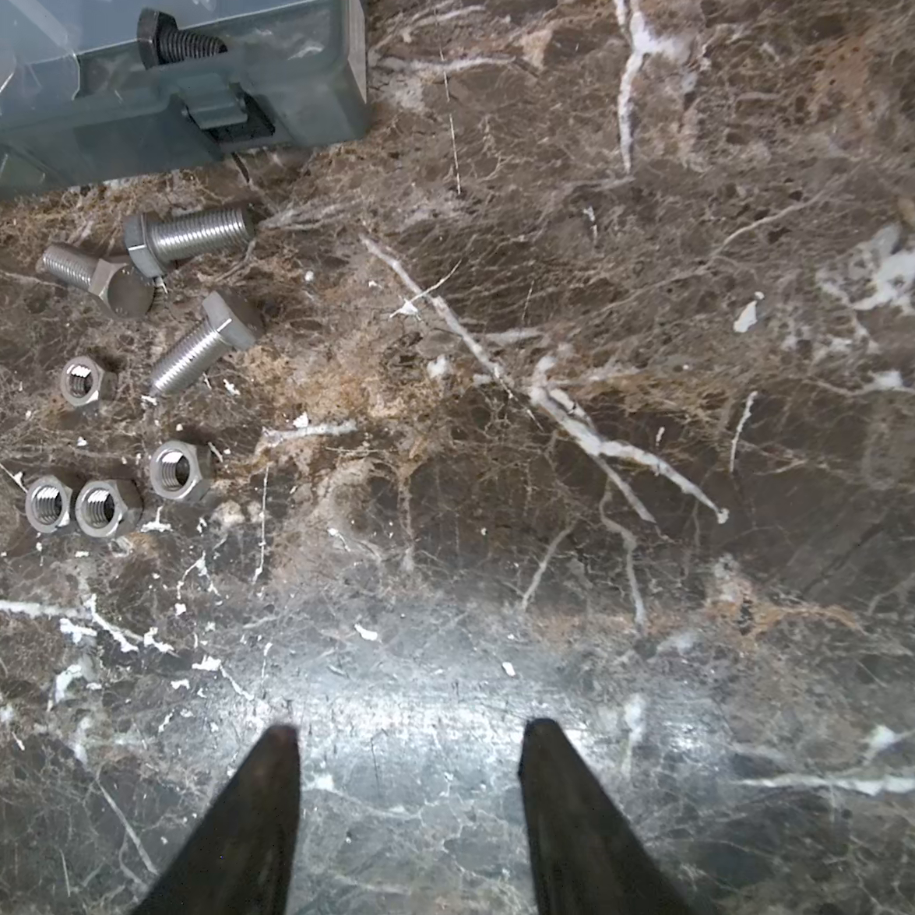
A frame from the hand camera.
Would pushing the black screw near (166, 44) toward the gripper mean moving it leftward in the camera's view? No.
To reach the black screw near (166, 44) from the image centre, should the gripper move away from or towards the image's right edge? Away from.
